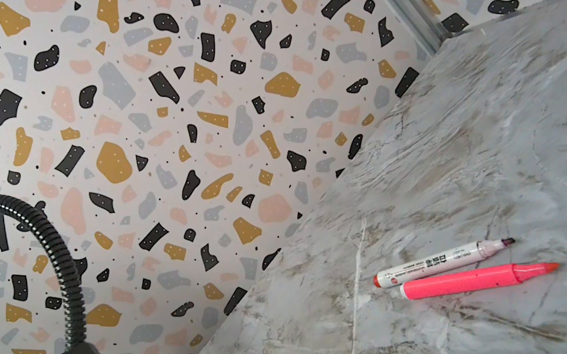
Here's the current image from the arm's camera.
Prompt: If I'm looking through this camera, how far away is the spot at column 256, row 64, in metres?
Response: ~0.715 m

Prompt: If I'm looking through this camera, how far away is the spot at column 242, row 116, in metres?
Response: ~0.712 m

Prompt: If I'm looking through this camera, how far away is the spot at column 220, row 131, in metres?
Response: ~0.702 m

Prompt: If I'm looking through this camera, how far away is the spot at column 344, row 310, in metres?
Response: ~0.440 m

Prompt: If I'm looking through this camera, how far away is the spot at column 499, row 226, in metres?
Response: ~0.373 m

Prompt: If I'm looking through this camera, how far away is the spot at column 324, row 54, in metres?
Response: ~0.749 m

